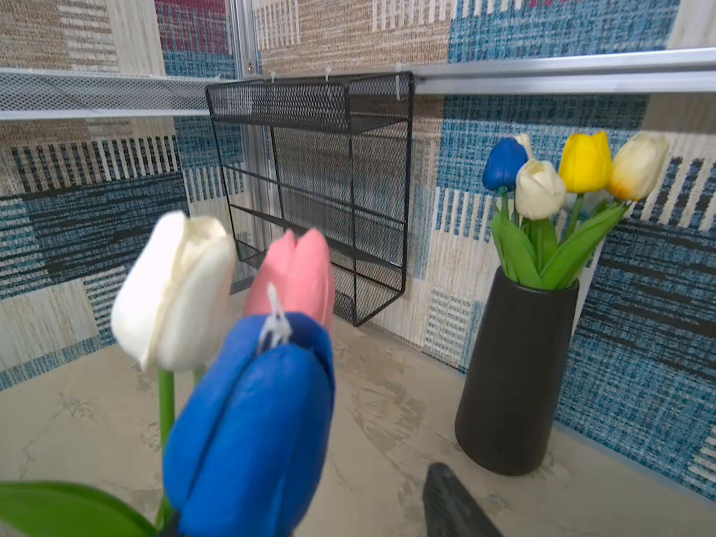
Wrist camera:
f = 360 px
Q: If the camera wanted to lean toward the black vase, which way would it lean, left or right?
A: right
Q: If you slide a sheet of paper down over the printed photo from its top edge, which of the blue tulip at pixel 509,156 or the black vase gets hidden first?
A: the blue tulip
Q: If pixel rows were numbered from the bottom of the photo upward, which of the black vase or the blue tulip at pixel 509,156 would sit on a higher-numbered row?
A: the blue tulip
